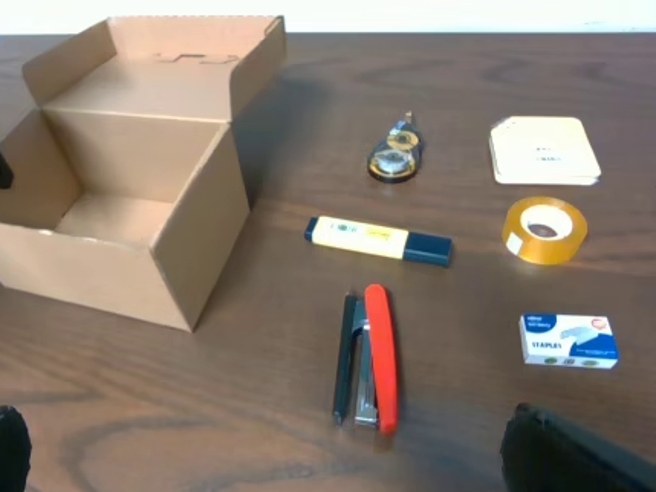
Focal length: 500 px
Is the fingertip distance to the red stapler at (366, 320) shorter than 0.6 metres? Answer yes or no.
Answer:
Yes
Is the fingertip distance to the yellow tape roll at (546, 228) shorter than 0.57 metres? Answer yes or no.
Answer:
Yes
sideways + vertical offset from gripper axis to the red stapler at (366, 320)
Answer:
Right by 0.074 metres, then down by 0.109 metres
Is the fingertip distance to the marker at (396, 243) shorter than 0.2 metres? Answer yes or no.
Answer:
No
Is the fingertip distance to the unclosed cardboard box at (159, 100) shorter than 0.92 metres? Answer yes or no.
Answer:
Yes
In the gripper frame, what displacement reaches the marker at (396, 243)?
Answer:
Right by 0.106 metres, then down by 0.076 metres, then forward by 0.289 metres
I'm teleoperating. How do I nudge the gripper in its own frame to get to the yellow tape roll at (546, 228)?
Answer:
Right by 0.216 metres, then down by 0.060 metres, then forward by 0.281 metres
